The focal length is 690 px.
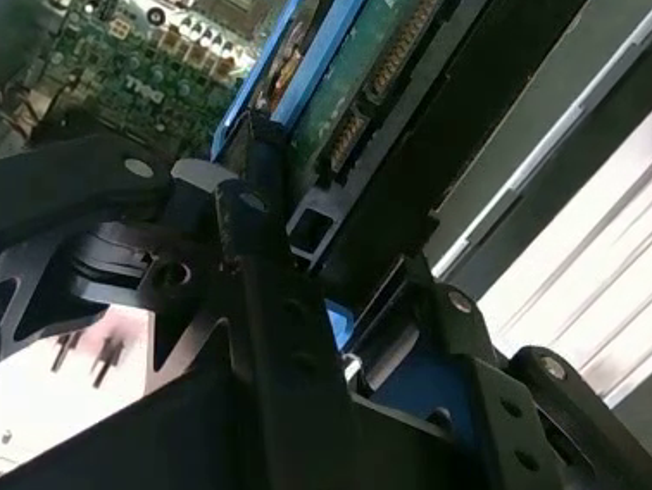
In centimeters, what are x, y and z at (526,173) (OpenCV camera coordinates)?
(8.8, -3.2, 30.7)

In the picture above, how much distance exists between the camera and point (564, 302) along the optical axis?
0.562 m

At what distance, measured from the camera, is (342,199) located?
0.132 meters

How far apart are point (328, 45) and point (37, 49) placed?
0.326 metres

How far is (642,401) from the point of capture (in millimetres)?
1807

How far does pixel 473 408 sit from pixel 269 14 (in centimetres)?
36.1

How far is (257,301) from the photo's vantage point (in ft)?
0.289

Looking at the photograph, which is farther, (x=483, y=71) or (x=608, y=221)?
(x=608, y=221)

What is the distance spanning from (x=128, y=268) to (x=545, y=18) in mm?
82

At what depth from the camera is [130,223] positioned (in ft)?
0.360

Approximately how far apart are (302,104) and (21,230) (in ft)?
0.295

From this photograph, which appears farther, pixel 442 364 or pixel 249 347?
pixel 442 364

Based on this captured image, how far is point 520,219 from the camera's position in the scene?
31.4 cm

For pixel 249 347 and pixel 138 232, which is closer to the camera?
pixel 249 347

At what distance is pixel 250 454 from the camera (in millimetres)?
71

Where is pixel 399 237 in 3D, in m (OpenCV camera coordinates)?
(0.014, -0.002, 0.136)

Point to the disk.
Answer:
(399, 42)

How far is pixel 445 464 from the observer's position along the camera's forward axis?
0.088 meters
